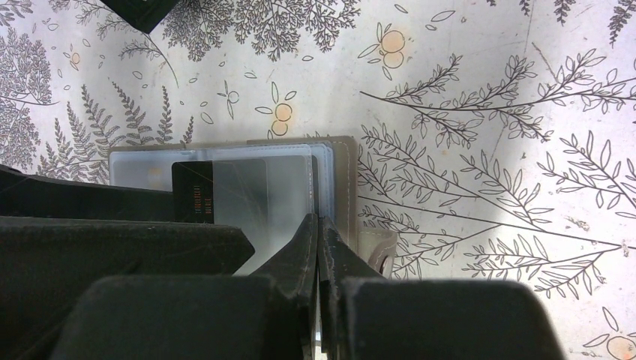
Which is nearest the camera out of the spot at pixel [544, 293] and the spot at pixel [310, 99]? The spot at pixel [544, 293]
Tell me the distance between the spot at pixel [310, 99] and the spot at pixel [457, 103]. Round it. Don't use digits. Seven centimetres
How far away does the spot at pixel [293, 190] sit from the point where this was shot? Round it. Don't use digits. Sixteen centimetres
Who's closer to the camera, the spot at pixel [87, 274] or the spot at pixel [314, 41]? The spot at pixel [87, 274]
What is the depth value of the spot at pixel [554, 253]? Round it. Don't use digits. Thirteen centimetres
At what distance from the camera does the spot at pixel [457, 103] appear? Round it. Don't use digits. Thirteen centimetres
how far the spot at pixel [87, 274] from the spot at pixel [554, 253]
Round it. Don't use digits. Sixteen centimetres
